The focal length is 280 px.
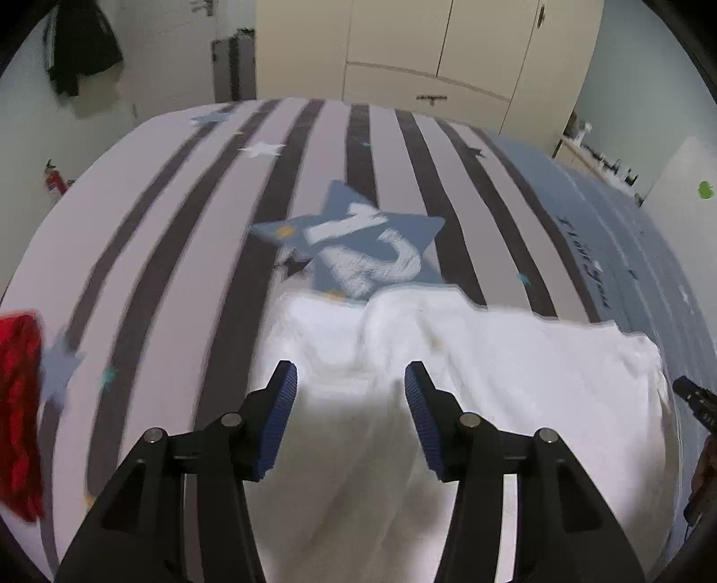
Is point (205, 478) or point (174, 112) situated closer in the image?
point (205, 478)

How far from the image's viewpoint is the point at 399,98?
909 mm

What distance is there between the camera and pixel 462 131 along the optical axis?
53.1 cm

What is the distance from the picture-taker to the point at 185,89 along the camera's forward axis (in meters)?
1.13

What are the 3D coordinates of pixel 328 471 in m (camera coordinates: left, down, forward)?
(0.016, 0.119, 0.161)

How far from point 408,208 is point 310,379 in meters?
0.23

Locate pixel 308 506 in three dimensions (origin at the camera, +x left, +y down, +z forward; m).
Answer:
(0.029, 0.142, 0.145)

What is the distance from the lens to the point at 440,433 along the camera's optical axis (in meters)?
0.07

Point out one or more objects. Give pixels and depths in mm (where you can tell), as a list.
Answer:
- striped bedspread (179,233): 269 mm
- red garment (20,404)
- white garment (516,377): 209 mm

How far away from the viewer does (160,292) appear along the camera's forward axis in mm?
225

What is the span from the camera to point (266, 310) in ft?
0.74

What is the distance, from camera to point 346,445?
0.567ft

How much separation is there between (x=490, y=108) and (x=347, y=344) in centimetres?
126.0

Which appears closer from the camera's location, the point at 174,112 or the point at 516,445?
the point at 516,445

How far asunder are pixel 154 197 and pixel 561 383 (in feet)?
1.83

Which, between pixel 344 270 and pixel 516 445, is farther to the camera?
pixel 344 270

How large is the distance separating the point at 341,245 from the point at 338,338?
10.2 centimetres

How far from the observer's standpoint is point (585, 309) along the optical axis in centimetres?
26.4
